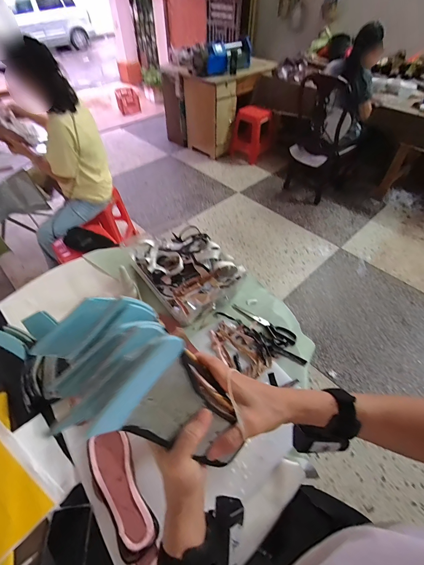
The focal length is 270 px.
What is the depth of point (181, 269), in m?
0.833
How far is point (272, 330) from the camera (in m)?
0.827
